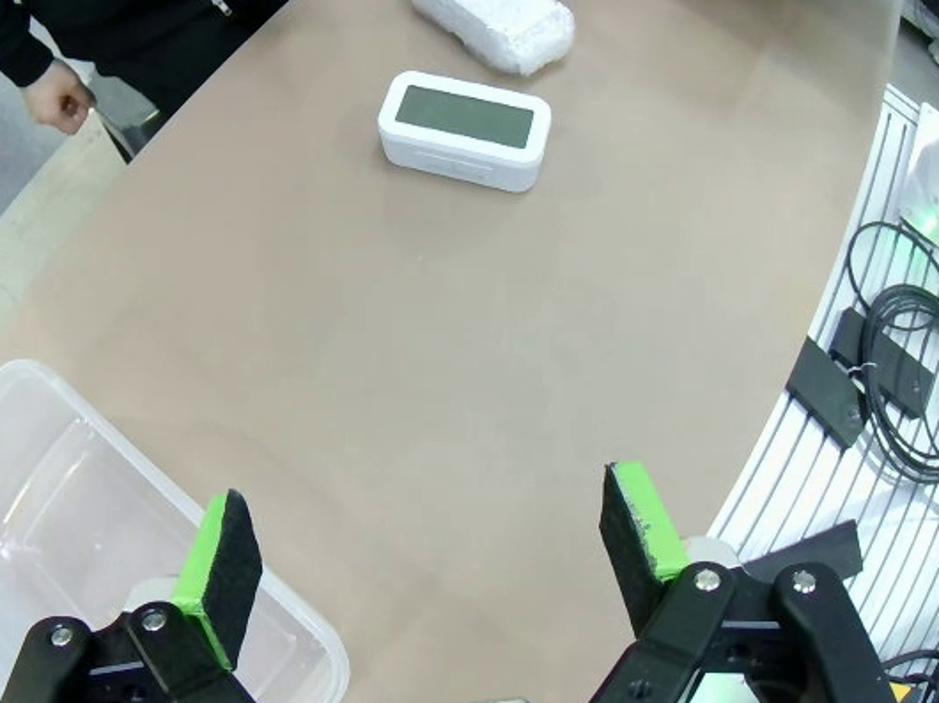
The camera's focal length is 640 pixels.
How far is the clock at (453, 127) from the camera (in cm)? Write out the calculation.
True size: about 13.6 cm
Endpoints: (381, 112), (545, 148)
Size in the image = sqrt((545 - 381)^2 + (148 - 112)^2) = 168 px
Depth = focal length * true size / size in the image = 640 * 13.6 / 168 = 51.8 cm
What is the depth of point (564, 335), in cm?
48.5
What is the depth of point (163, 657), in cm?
8.6
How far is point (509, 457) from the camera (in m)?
0.459
